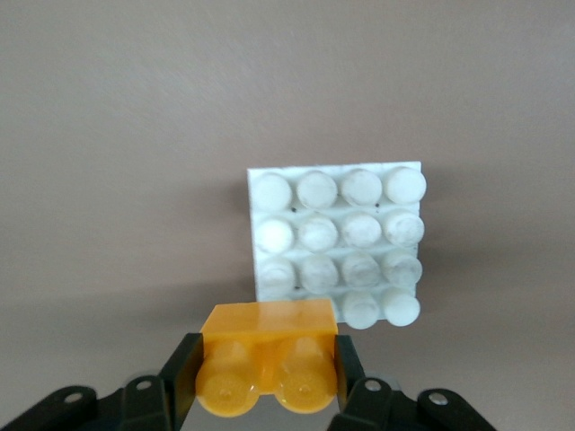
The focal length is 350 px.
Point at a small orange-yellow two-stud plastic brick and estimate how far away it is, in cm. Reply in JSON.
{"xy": [264, 347], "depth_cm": 15.6}
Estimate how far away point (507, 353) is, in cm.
30.5
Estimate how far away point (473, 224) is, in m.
0.273
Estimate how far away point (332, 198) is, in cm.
24.3
